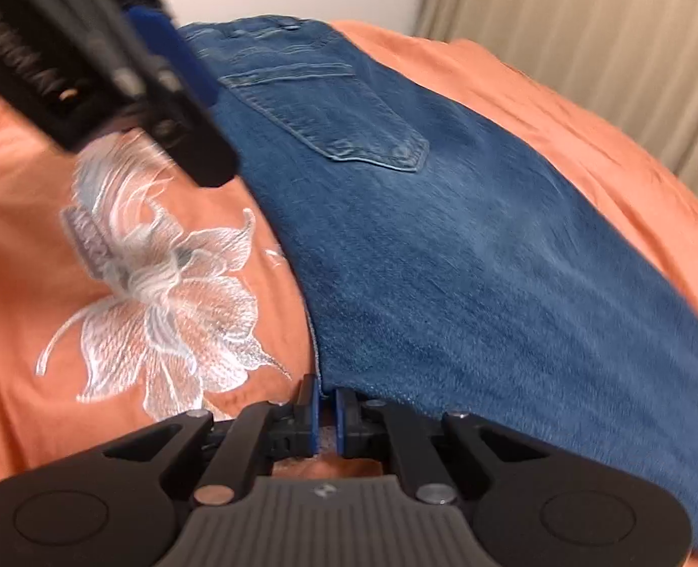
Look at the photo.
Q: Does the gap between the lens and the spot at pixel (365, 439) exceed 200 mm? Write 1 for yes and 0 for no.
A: 0
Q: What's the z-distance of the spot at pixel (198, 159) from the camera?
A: about 100 mm
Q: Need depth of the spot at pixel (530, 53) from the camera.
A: about 1265 mm
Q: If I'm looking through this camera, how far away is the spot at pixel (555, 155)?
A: about 317 mm
